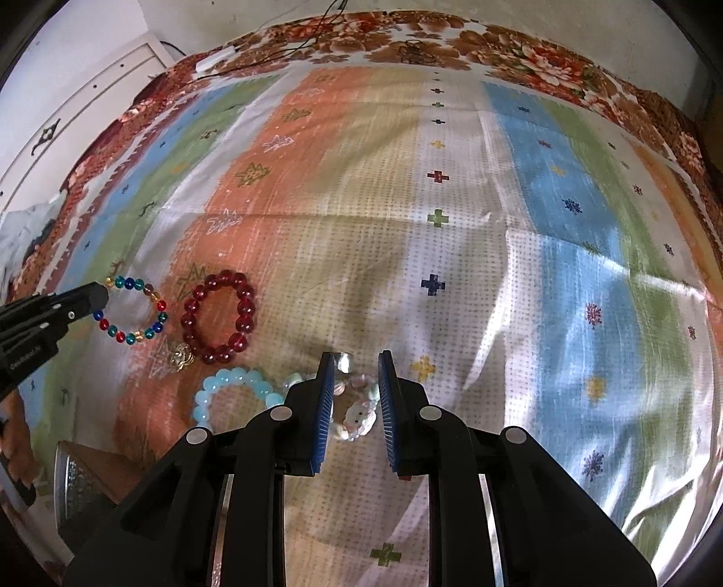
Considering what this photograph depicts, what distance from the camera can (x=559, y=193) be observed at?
219 mm

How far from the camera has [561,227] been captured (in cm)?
19.6

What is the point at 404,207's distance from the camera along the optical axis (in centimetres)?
21.9

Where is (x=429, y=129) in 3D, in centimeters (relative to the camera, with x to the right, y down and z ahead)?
(8.2, -19.4, 27.6)

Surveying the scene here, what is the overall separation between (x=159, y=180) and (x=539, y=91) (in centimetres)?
71.0

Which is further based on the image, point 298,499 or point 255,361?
point 255,361

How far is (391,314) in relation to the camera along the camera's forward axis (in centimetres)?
18.1

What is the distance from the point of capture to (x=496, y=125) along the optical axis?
0.281 m

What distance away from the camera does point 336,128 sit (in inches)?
11.55

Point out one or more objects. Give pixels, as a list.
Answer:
- pale pink-and-white bead bracelet (359, 417)
- thin silver ring (340, 359)

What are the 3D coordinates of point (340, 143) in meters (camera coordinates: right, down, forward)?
(-0.021, -0.170, 0.275)

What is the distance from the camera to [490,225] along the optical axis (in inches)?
7.83

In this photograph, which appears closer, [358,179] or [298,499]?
[298,499]

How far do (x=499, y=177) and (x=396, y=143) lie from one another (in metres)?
0.114

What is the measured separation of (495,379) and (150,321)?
0.274 metres

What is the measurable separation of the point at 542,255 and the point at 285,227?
0.691 ft

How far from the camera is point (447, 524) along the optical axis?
0.037 metres

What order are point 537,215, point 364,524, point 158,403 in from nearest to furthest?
point 364,524 → point 158,403 → point 537,215
